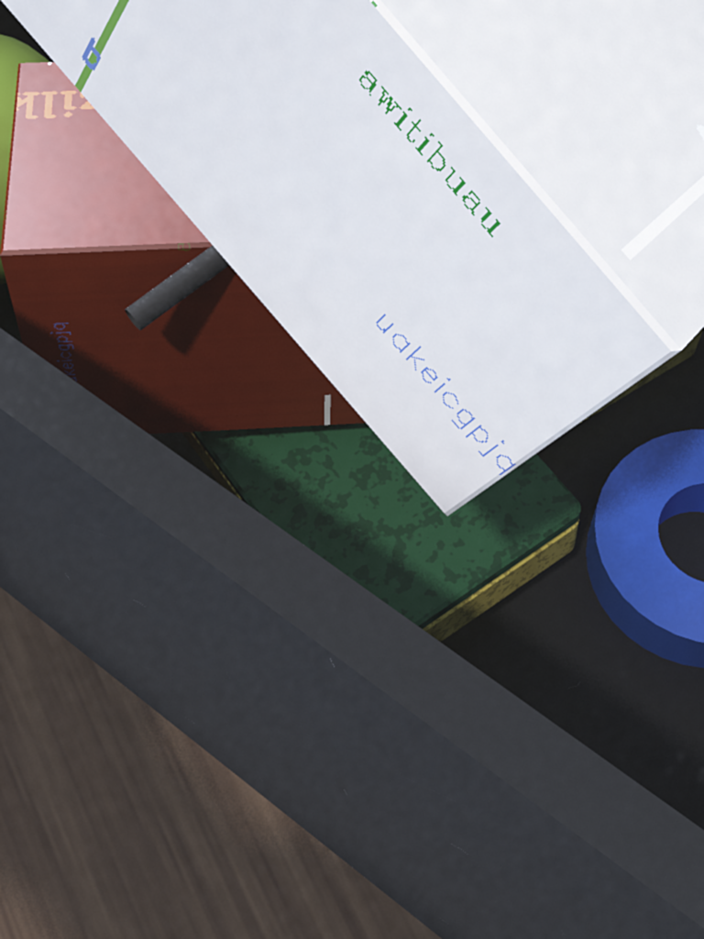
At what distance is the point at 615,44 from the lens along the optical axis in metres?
0.203

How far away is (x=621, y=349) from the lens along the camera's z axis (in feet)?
0.605

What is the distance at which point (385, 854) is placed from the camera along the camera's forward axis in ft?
1.025

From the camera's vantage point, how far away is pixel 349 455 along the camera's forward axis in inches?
14.11

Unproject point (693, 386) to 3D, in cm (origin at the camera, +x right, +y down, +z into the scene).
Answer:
(10.9, -2.7, 42.5)

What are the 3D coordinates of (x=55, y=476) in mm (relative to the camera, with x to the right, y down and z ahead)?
(-54, 1, 244)

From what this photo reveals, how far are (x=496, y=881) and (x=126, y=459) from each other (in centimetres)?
10.9

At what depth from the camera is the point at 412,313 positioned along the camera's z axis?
20.4 centimetres

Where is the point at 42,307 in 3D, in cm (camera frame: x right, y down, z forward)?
(-7.1, -3.7, 30.6)

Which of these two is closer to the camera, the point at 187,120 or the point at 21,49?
the point at 187,120

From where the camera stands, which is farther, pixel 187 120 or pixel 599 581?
pixel 599 581

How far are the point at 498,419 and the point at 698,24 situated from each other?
0.074 meters

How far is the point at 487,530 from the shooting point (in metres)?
0.345

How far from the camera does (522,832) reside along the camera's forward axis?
21.5 cm

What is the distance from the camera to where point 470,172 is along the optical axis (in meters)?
0.184

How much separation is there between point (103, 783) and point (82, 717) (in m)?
0.020

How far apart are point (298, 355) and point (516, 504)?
0.071 metres

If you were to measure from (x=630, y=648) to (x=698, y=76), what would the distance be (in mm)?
210

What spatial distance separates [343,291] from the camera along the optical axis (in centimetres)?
21.0

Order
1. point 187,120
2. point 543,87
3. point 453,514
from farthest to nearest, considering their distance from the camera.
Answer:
point 453,514 > point 187,120 > point 543,87

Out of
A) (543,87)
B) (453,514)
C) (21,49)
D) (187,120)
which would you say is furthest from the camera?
(21,49)

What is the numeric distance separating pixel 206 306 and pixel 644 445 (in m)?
0.150

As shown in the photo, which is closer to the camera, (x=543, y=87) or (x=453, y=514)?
(x=543, y=87)
